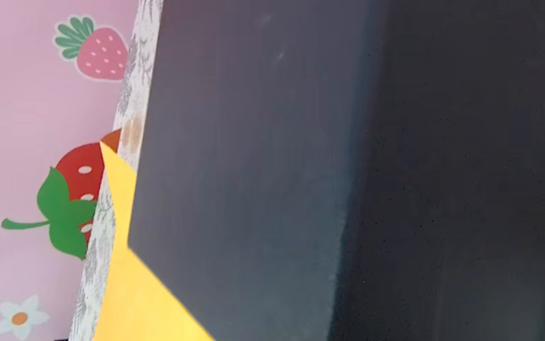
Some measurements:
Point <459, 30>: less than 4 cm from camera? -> No
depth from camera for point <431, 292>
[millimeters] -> ~88 mm
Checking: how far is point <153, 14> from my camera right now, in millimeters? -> ~514 mm
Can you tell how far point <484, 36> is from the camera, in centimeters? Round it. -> ~9 cm
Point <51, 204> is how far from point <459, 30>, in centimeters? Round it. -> ~69 cm
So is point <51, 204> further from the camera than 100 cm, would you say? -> No
